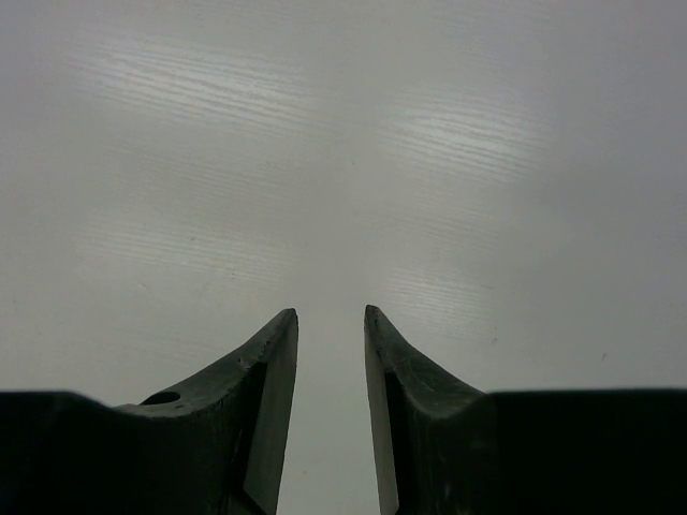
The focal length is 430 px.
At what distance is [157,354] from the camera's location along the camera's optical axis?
34.1 centimetres

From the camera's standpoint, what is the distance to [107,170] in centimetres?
30.0

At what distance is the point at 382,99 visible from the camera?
28.6 cm

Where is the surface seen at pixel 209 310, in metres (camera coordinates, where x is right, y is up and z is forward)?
(-0.106, -0.039, 0.329)

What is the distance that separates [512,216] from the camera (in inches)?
12.12

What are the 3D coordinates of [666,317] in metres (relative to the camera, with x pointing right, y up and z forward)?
(0.252, -0.044, 0.329)

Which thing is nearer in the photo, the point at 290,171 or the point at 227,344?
the point at 290,171

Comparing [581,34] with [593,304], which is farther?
[593,304]

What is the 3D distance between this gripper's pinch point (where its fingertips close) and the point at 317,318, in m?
0.184

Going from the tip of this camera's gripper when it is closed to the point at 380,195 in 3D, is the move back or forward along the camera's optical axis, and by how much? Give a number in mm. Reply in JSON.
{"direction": "forward", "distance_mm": 155}

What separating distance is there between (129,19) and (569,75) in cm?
29.4

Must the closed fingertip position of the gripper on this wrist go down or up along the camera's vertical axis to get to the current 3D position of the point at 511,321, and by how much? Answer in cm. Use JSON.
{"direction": "down", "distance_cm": 2.8}

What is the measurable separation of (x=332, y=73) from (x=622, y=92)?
197mm

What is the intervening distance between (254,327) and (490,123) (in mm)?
229

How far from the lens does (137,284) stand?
1.064 feet

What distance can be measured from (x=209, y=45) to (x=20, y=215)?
0.618 ft

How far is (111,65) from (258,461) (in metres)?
0.297

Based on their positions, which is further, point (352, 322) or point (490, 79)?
point (352, 322)

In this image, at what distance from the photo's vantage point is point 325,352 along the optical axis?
33.8cm

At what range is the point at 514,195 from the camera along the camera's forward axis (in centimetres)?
30.4

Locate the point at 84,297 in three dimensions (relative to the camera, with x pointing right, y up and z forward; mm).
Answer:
(-204, -29, 328)

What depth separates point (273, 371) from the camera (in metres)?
0.098

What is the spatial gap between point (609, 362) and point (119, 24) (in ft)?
1.435

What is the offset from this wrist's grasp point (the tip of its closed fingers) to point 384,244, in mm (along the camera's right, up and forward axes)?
(34, 31, 165)

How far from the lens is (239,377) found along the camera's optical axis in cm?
8.6
